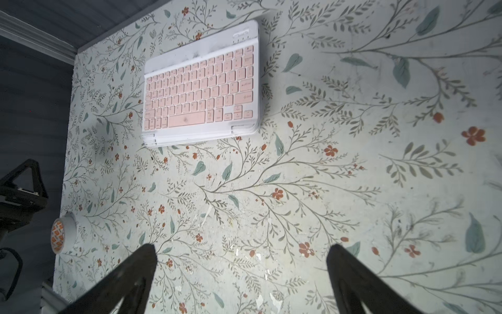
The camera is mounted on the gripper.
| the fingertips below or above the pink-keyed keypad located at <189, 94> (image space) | below |
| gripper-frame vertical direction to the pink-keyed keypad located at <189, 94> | up |
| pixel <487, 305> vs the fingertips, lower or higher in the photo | lower |
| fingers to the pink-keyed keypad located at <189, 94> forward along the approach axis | 27 cm |
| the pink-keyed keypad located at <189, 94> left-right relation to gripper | left |
